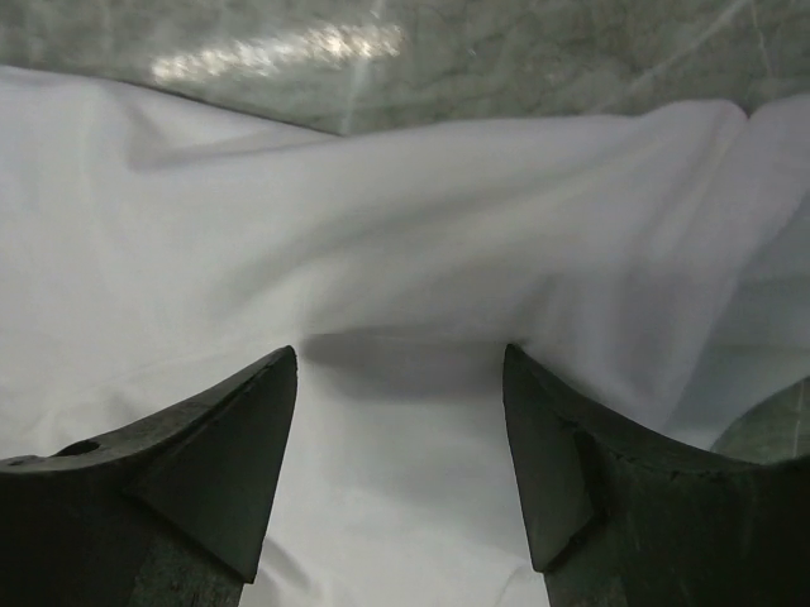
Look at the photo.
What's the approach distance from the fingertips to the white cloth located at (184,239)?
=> around 34 mm
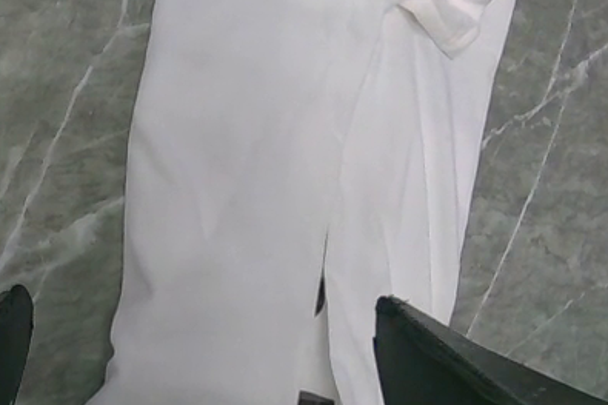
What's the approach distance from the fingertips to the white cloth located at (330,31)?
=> around 214 mm
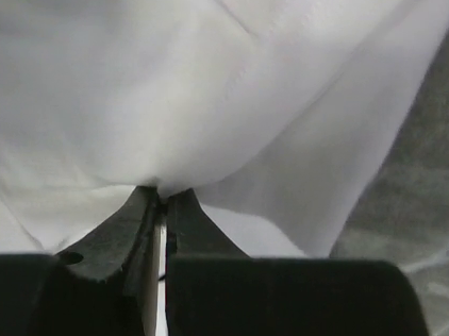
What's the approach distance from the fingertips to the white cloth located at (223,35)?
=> around 13 mm
